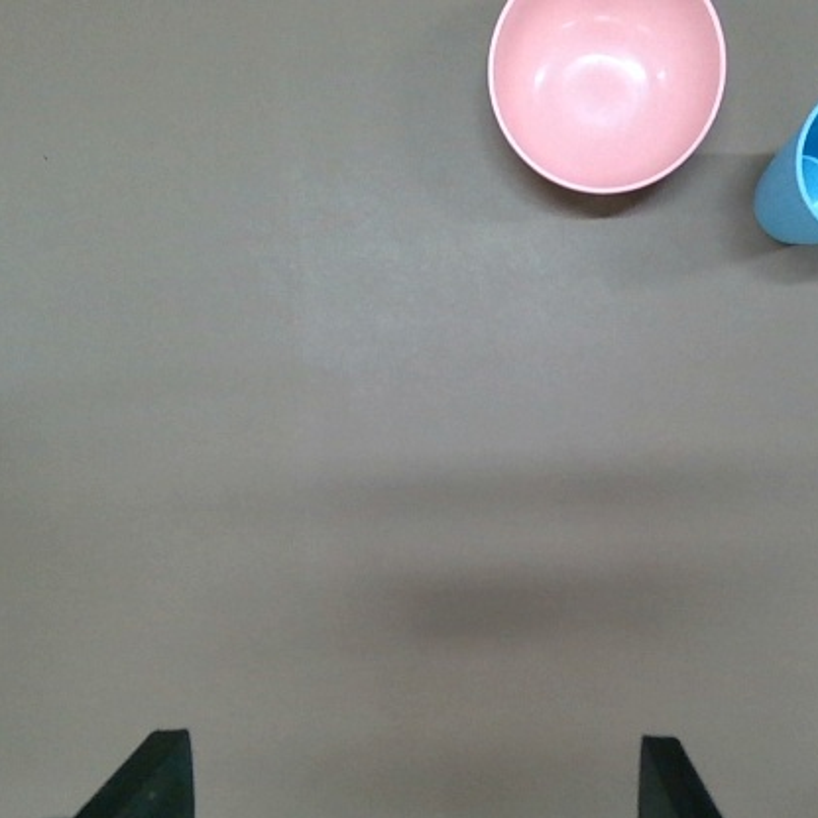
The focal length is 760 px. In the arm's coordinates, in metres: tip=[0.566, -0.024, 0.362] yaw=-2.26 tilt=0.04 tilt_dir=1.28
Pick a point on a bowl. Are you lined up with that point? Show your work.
Bowl: pixel (606, 87)
Where the gripper would land: (469, 493)
Offset right in the picture ≈ 0.089 m
Offset up in the picture ≈ 0.256 m
Picture right, in the arm's axes = (cos(yaw), sin(yaw)) = (cos(-2.26), sin(-2.26)) = (-0.636, -0.772)
Picture up, in the arm's axes = (-sin(yaw), cos(yaw)) = (0.772, -0.636)
Move = offset right × picture right + offset up × picture up = 0.089 × (-0.636, -0.772) + 0.256 × (0.772, -0.636) = (0.141, -0.232) m
Target = tip + move = (0.566, -0.024) + (0.141, -0.232) = (0.707, -0.256) m
Length of the move = √(0.141² + (-0.232)²) = 0.271 m
Lined up (within 0.02 m)? 0.271 ≥ 0.02, so no
